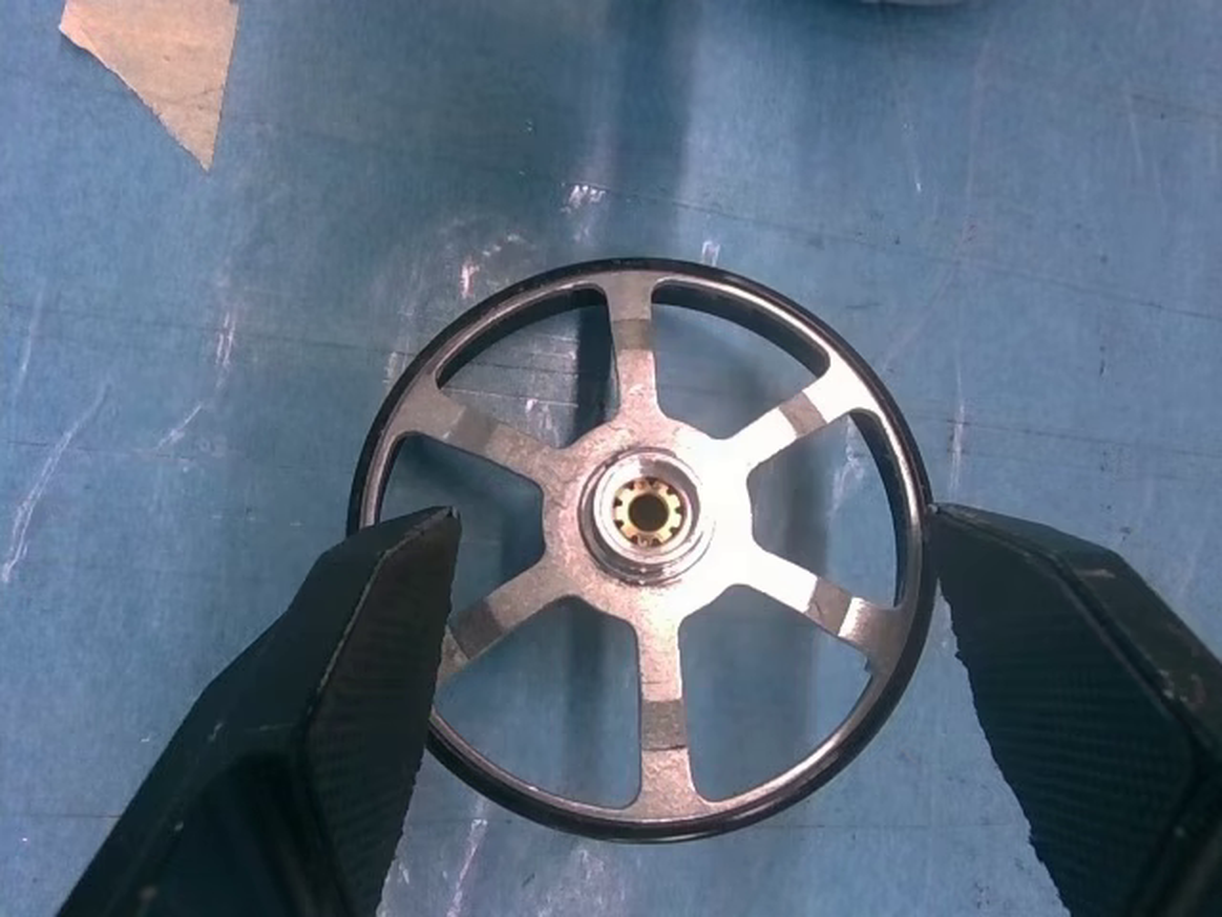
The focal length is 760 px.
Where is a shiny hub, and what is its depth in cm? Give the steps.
Position in the image: (646, 505)
Edge pixels: (551, 273), (757, 819)
Span in the image = √((757 - 551)² + (819 - 273)²) = 584 px
Physical span ≈ 8.5 cm
Depth = focal length · physical span / span in the image = 760 · 8.5 / 584 = 11.1 cm
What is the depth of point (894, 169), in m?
0.154
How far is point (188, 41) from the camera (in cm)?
12.1
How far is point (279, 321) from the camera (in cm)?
12.2
